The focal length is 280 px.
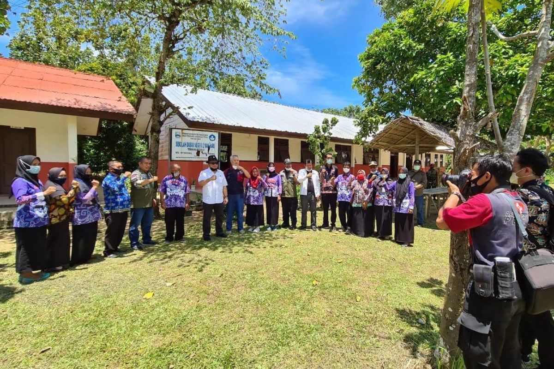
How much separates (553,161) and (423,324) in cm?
953

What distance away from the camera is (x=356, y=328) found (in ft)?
9.42

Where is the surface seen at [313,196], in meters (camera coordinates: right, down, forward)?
(0.90, 0.29, 7.01)

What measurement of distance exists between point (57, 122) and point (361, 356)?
9863 mm

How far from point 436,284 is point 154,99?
7706 mm

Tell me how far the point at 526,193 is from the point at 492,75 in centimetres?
705

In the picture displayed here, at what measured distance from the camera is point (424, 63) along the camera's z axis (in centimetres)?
954

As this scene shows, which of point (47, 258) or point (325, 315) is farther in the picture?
point (47, 258)

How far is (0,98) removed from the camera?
6.78m

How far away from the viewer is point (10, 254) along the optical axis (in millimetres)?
4941

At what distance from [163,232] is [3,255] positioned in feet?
8.84

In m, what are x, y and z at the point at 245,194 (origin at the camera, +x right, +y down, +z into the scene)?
(-0.78, 0.24, 6.95)

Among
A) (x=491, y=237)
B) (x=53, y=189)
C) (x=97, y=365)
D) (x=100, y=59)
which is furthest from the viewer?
(x=100, y=59)

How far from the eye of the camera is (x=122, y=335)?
2695mm

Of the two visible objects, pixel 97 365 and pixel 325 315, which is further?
pixel 325 315

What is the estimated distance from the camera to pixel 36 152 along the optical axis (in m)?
8.03

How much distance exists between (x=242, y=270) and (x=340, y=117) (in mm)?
18098

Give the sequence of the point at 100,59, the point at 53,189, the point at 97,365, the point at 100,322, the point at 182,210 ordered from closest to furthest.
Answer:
1. the point at 97,365
2. the point at 100,322
3. the point at 53,189
4. the point at 182,210
5. the point at 100,59

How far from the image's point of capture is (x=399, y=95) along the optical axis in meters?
10.5

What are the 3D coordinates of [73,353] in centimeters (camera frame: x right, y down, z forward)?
(-175, 146, 244)

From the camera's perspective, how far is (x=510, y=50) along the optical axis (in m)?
7.80

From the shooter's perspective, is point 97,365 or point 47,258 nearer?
point 97,365

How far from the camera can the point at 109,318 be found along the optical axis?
2979mm
